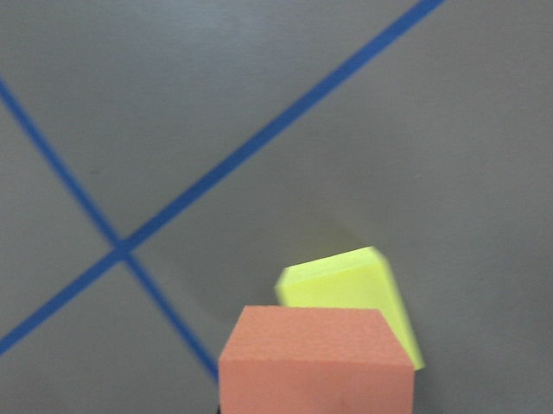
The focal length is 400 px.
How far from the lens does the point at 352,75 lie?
0.27 meters

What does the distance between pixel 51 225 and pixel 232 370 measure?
0.801ft

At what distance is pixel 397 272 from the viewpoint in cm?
26.5

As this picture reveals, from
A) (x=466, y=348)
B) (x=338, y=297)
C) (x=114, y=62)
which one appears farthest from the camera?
(x=114, y=62)

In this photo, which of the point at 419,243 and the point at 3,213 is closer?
the point at 419,243

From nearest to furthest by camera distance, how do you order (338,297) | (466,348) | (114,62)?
(338,297) → (466,348) → (114,62)

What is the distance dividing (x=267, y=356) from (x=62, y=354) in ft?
0.83

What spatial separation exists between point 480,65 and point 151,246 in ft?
0.83

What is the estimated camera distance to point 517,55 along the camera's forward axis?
0.25 metres

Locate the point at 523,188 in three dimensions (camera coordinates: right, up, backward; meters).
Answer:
(0.157, 0.011, -0.253)

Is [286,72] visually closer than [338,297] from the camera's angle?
No

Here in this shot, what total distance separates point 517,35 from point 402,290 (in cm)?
17.8

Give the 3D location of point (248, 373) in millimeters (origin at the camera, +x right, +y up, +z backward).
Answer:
(-8, -47, -111)

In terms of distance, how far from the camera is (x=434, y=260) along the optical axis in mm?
261

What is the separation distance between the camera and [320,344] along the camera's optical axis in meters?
0.12

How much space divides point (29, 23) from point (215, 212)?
19.7 cm

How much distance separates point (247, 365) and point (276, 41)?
0.22 m

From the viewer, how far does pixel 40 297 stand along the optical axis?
0.982ft

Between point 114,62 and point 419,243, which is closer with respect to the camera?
point 419,243

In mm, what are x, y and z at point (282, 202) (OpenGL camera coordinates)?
(4, 2, -274)

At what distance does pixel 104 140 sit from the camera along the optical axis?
289 mm

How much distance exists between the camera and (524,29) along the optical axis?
0.25 metres

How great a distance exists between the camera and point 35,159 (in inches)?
11.67
